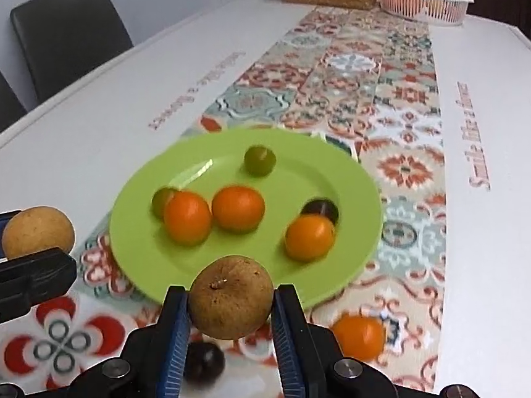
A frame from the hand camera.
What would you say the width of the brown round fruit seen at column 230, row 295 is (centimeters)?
2.5
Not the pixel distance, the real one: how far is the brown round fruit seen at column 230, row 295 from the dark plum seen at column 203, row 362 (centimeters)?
11.9
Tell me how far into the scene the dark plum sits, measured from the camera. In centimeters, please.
20.3
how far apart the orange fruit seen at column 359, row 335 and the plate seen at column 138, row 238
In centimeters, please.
18.0
